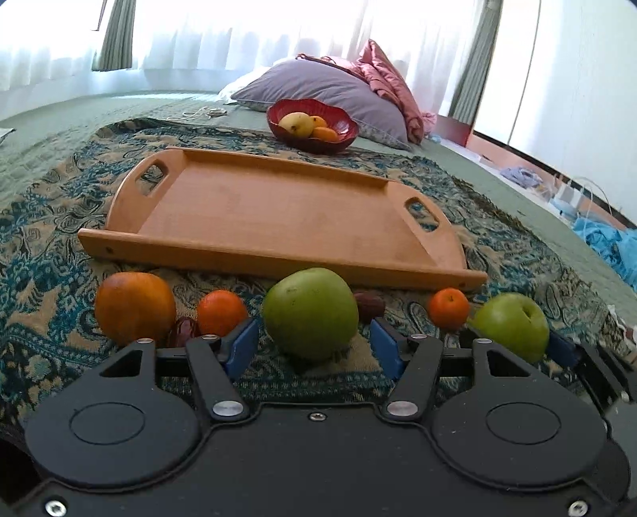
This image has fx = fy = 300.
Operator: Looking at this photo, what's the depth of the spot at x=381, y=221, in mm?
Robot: The camera is 359 mm from the spot at x=381, y=221.
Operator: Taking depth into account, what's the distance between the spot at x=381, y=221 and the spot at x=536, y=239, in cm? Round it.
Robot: Just about 36 cm.
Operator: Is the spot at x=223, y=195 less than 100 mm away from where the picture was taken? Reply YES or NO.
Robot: NO.
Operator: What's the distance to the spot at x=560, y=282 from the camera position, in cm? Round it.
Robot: Approximately 36 cm.
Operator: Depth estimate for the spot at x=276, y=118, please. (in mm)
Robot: Maybe 642 mm.
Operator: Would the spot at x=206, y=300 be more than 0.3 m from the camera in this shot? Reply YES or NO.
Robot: NO.
